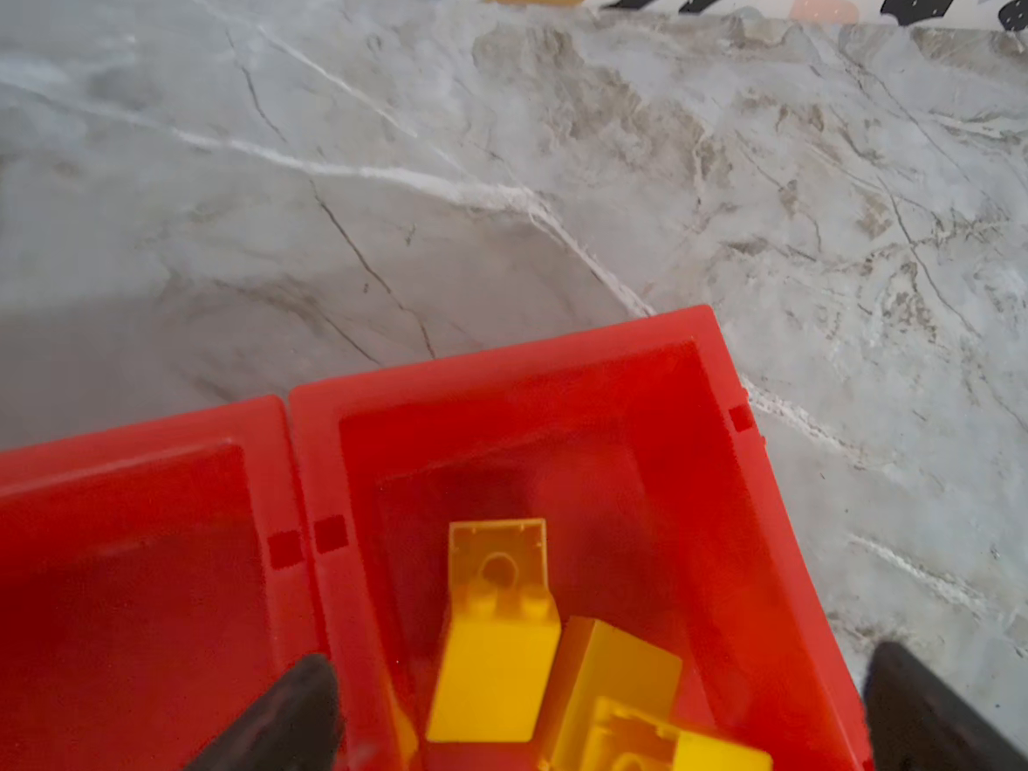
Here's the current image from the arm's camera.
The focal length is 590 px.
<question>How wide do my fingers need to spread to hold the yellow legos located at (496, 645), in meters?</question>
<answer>approximately 0.032 meters</answer>
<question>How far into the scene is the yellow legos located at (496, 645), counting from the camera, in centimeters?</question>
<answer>approximately 16.7 centimeters</answer>
